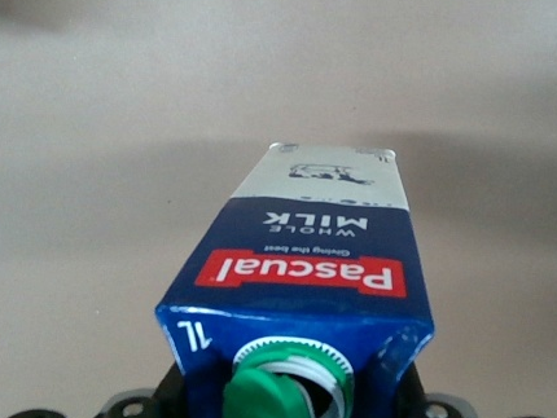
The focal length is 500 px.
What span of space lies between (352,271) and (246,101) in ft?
1.18

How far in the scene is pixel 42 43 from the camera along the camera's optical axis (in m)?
0.49

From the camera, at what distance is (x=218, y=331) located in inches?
5.07

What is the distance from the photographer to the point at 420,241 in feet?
1.62

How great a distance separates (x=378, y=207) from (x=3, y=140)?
0.46 meters

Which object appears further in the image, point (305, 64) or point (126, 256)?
point (126, 256)

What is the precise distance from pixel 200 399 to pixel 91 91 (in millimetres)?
430

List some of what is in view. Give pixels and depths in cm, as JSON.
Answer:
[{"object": "milk", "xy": [315, 264], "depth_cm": 14.8}]

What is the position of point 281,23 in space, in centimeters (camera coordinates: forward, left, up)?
(45.3, -0.3, 16.9)

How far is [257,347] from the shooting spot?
5.05 inches

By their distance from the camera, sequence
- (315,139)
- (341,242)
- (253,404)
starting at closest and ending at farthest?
1. (253,404)
2. (341,242)
3. (315,139)

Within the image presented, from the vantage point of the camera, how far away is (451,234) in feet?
1.59

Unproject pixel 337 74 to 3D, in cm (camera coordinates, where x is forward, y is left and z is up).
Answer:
(45.9, -5.5, 12.5)

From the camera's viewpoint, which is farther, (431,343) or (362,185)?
(431,343)

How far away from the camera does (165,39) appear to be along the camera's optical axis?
1.555 ft

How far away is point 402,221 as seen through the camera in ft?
0.59

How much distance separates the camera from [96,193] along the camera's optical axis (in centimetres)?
53.1

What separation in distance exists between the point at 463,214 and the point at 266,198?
1.091 ft
